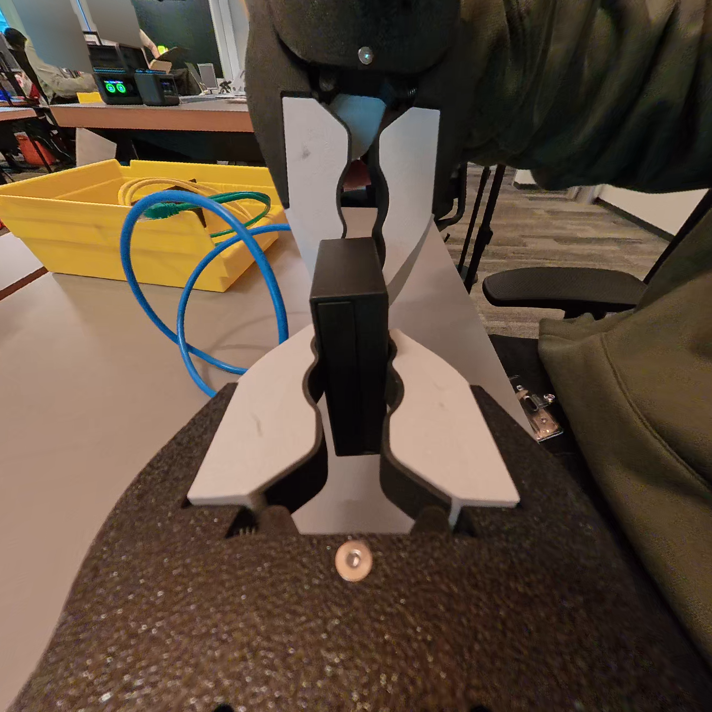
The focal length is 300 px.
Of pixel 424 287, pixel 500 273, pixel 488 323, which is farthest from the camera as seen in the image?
pixel 488 323

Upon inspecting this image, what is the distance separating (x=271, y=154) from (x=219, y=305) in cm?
27.3

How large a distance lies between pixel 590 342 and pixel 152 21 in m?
7.24

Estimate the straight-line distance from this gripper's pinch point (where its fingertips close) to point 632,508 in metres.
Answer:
0.21

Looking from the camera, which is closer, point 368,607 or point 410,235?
point 368,607

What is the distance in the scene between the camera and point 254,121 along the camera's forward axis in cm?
12.0

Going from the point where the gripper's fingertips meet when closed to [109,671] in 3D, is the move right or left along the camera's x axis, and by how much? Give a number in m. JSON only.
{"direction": "left", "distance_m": 0.031}

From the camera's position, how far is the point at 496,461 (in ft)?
0.23

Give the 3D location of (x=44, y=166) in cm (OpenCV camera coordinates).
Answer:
(-372.4, -226.5, 357.4)

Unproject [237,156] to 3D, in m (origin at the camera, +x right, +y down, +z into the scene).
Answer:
(-0.253, -0.427, 0.639)

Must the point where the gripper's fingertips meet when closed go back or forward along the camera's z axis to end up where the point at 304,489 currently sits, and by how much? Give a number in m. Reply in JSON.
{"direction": "back", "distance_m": 0.072}

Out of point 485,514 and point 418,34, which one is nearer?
point 485,514

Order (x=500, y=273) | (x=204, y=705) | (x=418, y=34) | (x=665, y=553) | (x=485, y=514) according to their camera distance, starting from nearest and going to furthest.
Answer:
(x=204, y=705) → (x=485, y=514) → (x=418, y=34) → (x=665, y=553) → (x=500, y=273)

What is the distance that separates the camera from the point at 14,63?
2582mm

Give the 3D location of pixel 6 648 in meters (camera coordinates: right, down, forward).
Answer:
(-0.168, 0.141, 0.144)

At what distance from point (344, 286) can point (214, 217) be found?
0.53 m

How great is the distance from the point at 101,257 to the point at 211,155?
1.328 ft

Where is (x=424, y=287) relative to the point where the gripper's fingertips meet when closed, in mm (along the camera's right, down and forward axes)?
(92, -80, 256)

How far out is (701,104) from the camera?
20.1 centimetres

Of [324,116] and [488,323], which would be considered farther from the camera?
[488,323]

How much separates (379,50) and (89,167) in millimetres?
557

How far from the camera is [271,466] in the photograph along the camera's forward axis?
0.223ft

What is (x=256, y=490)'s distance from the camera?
6.3cm

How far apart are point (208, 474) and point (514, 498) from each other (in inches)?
2.59

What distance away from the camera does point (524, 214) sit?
2888 mm

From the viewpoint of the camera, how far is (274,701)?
0.04 metres

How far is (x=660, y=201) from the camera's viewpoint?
2473mm
